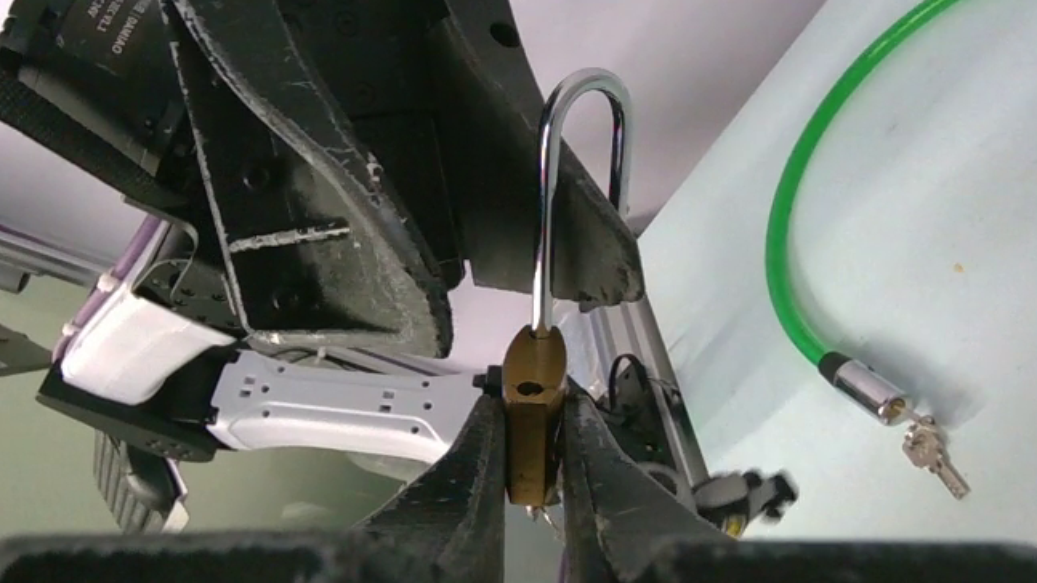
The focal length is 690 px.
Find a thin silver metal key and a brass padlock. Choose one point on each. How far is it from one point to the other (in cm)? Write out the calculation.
Thin silver metal key: at (924, 444), depth ≈ 34.9 cm
Brass padlock: at (537, 354), depth ≈ 14.1 cm
Offset across the image ≈ 20.3 cm
Depth offset = 34.9 - 14.1 = 20.8 cm
Total distance = sqrt(offset across the image^2 + depth offset^2) = sqrt(20.3^2 + 20.8^2) = 29.1 cm
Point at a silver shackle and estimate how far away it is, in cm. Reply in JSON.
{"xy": [593, 79], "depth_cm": 13.0}
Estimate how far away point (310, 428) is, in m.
0.48
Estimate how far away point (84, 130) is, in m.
0.23
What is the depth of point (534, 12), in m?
0.61
